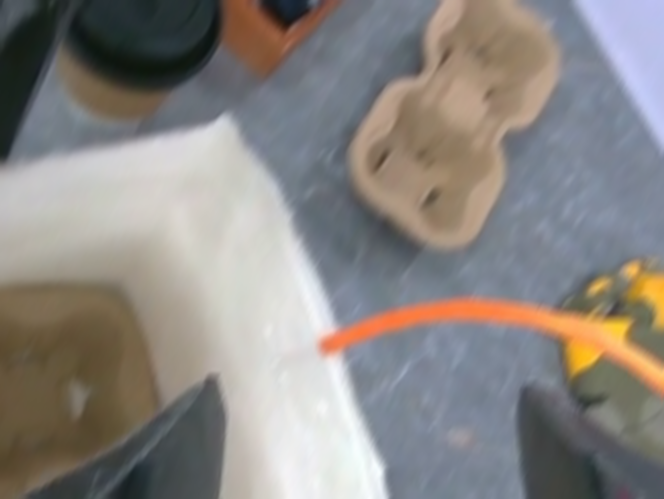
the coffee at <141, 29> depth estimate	16.0 inches
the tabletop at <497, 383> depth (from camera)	22.2 inches
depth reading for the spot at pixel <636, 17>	26.7 inches
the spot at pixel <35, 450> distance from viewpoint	16.4 inches
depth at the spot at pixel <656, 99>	27.4 inches
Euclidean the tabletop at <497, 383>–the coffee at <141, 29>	13.2 inches
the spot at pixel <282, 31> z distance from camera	20.2 inches
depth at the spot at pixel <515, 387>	22.5 inches
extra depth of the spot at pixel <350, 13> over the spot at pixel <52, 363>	6.1 inches
